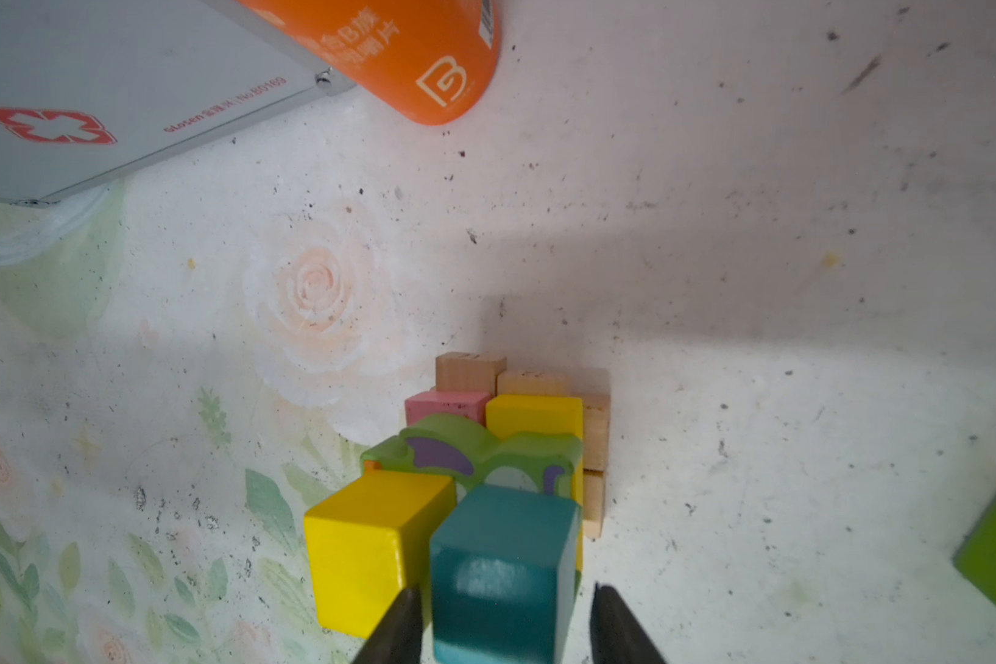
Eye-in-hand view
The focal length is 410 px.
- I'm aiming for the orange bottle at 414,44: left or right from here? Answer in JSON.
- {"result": "left"}
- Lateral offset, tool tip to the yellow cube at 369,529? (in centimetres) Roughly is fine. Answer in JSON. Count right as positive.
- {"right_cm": -3}
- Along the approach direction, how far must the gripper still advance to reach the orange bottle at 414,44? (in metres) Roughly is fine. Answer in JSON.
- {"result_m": 0.09}
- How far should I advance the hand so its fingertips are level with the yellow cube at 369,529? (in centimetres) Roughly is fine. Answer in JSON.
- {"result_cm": 1}
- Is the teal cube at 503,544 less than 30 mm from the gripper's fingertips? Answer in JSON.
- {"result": true}
